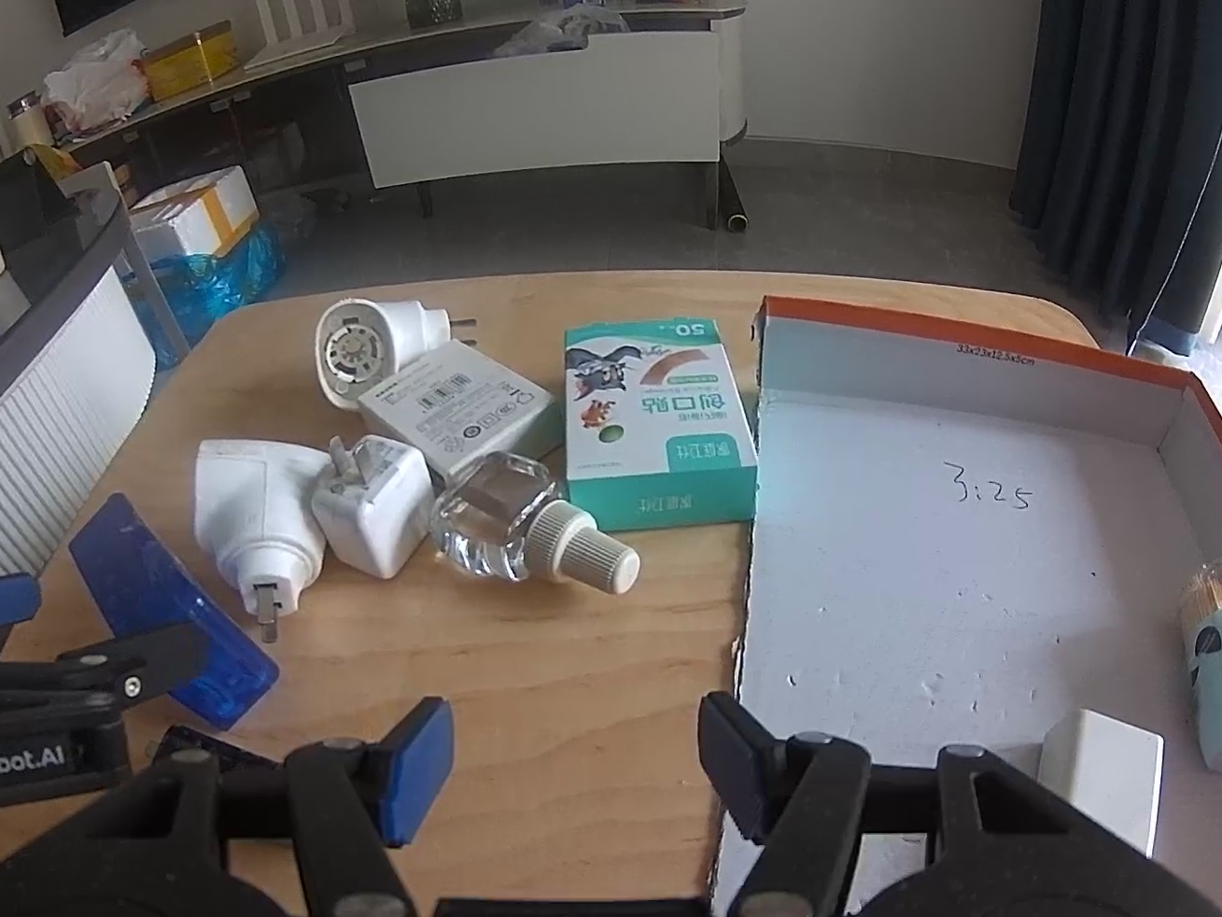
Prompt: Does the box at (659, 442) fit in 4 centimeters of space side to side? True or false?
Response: False.

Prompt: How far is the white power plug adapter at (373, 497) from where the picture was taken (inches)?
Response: 9.3 inches.

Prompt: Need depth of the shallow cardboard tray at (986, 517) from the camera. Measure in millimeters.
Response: 248 millimeters.

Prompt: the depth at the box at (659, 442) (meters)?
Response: 0.252 meters.

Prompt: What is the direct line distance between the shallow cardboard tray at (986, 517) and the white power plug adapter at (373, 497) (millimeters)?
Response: 238 millimeters.

